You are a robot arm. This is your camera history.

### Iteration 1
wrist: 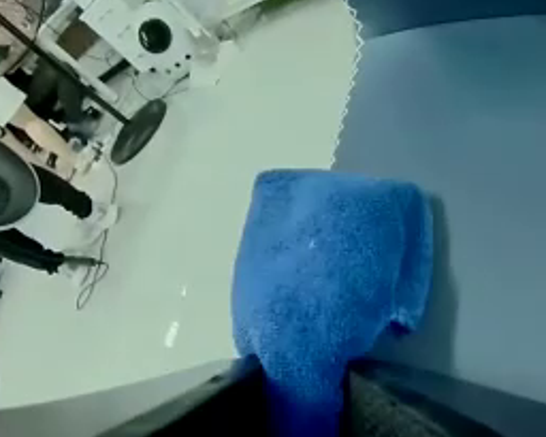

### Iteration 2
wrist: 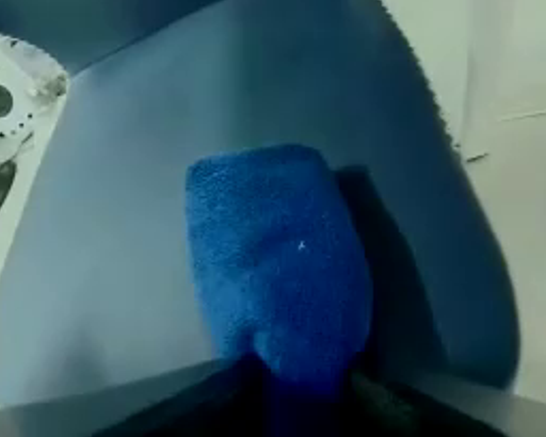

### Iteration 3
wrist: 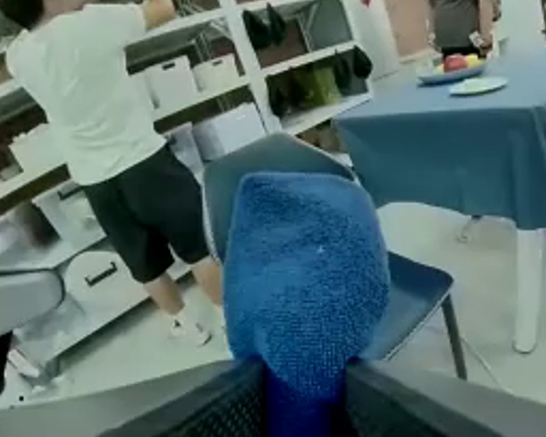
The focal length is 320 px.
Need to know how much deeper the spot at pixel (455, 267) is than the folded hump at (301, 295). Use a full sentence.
The spot at pixel (455, 267) is more remote from the camera than the folded hump at (301, 295) by 1180 millimetres.
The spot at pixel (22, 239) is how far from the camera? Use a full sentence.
The z-distance from the camera to the spot at pixel (22, 239) is 1509 millimetres.
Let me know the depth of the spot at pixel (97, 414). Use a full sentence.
From where the picture was taken, the spot at pixel (97, 414) is about 71 millimetres away.
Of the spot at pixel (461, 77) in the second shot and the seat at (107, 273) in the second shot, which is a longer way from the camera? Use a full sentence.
Seen from the camera, of the spot at pixel (461, 77) in the second shot and the seat at (107, 273) in the second shot the further one is the spot at pixel (461, 77) in the second shot.
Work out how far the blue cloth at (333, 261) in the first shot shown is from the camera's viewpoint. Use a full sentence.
The camera is separated from the blue cloth at (333, 261) in the first shot shown by 108 millimetres.
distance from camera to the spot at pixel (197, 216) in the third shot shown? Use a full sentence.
The camera is separated from the spot at pixel (197, 216) in the third shot shown by 1252 millimetres.
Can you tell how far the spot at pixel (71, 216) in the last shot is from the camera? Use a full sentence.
Looking through the camera, the spot at pixel (71, 216) in the last shot is about 1518 millimetres away.
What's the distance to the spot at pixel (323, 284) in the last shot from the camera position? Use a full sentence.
Relative to the camera, the spot at pixel (323, 284) in the last shot sits at a depth of 107 millimetres.
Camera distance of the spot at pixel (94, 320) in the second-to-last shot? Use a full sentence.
The camera depth at the spot at pixel (94, 320) in the second-to-last shot is 212 millimetres.
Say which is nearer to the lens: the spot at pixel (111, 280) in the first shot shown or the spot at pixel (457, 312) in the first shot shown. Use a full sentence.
Checking the spot at pixel (111, 280) in the first shot shown against the spot at pixel (457, 312) in the first shot shown, the one with less depth is the spot at pixel (457, 312) in the first shot shown.
